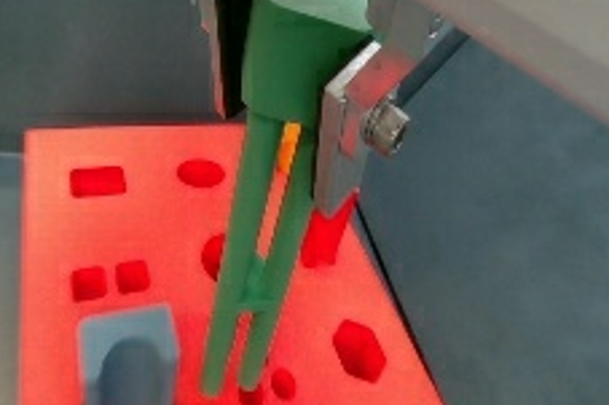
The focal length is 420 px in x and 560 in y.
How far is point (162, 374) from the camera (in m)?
0.181
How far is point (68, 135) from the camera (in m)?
0.313
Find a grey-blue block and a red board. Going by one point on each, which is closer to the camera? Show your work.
Grey-blue block: pixel (130, 360), depth ≈ 18.3 cm
Red board: pixel (114, 223), depth ≈ 27.5 cm
Depths: 18.3 < 27.5
Closer to the camera: grey-blue block
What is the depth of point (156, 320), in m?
0.183
